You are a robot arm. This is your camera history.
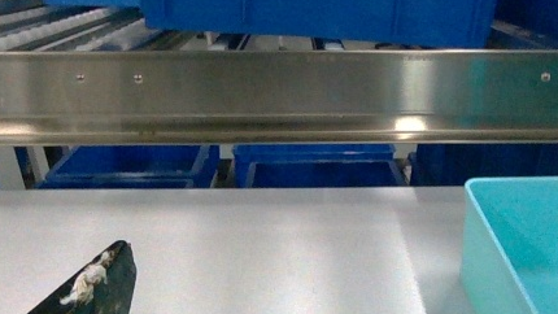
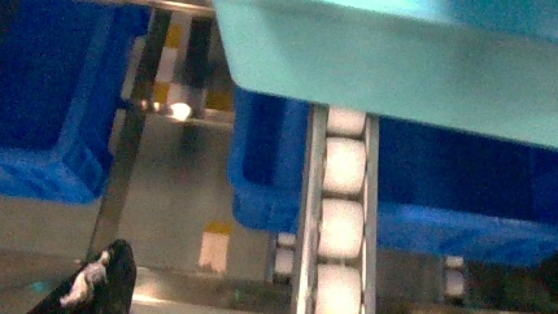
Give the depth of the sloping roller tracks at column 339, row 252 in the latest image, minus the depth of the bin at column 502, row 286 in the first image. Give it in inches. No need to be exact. -4
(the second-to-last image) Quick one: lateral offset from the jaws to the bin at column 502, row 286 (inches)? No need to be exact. right 5
